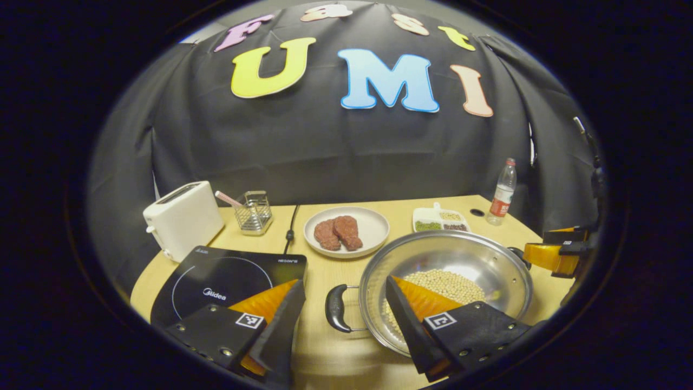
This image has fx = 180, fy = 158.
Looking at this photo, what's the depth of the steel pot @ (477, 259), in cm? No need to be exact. 25 cm
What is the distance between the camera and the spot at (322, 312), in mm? 228 mm
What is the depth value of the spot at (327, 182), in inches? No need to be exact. 25 in
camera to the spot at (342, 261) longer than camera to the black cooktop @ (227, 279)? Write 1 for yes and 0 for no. 1
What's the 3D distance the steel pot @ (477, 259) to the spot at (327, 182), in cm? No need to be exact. 55 cm
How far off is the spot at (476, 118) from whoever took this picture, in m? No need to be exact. 0.55 m
